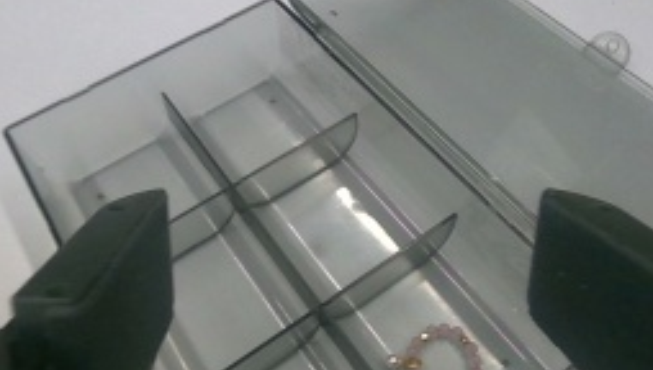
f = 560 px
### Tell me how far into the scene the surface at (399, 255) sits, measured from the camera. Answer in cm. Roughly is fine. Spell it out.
Nineteen centimetres

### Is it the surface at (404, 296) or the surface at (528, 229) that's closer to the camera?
The surface at (528, 229)

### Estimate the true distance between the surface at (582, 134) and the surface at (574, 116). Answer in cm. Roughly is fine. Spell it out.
One centimetre

